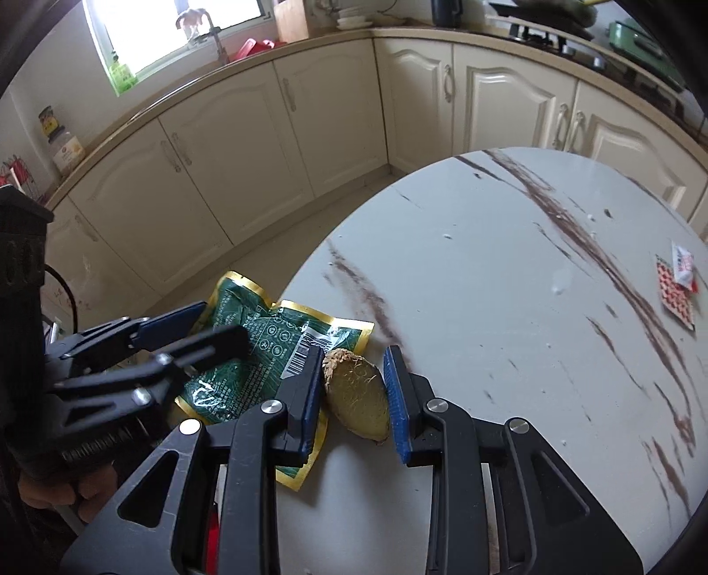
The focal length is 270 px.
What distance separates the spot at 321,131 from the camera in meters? Approximately 0.960 m.
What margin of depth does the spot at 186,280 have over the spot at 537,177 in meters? Approximately 0.847 m.
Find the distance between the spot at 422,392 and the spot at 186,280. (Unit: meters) Approximately 1.199 m.
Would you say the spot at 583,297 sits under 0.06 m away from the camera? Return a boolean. False
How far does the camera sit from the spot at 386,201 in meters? Approximately 0.188 m.
